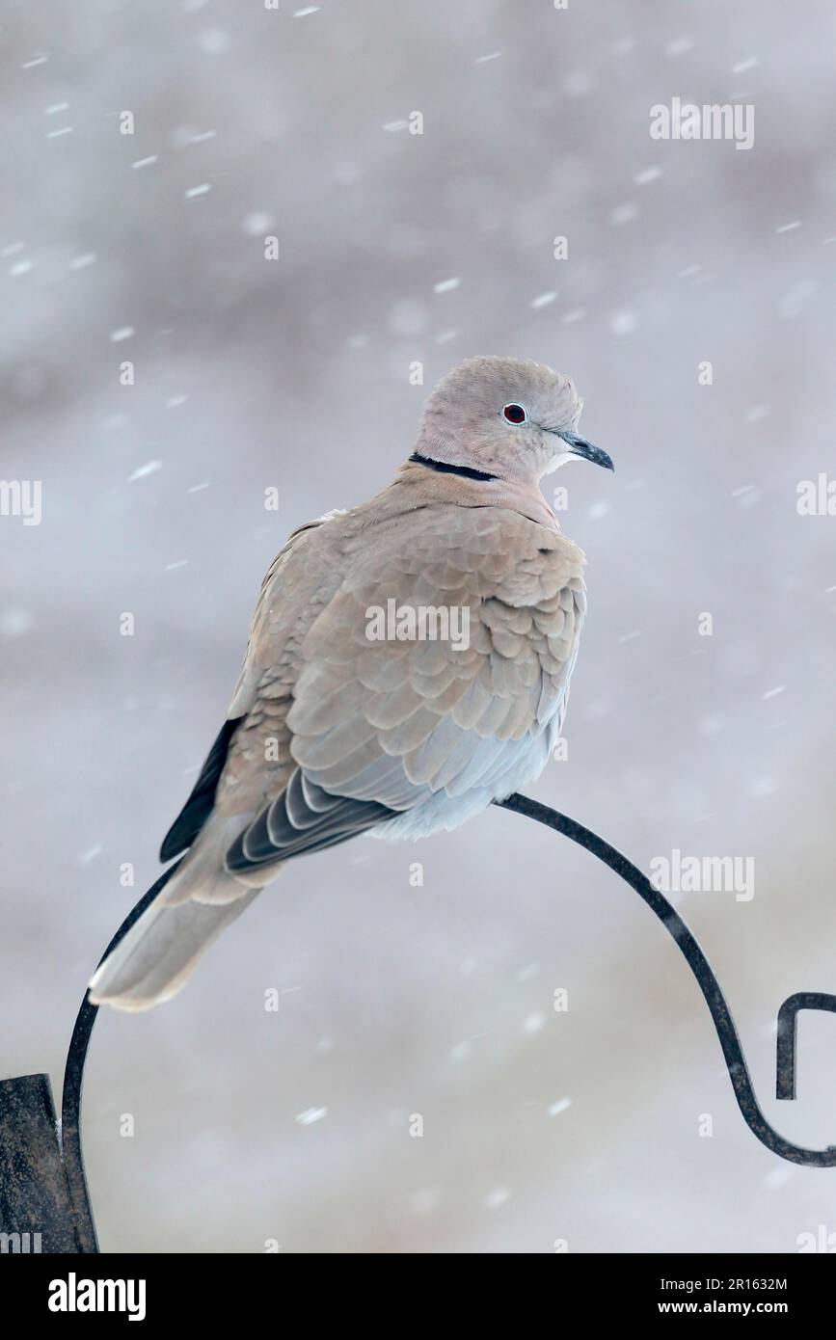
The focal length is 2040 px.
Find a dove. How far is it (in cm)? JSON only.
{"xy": [391, 674], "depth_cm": 69.3}
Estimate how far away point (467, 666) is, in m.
0.71
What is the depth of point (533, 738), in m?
0.73
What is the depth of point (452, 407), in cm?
78.3
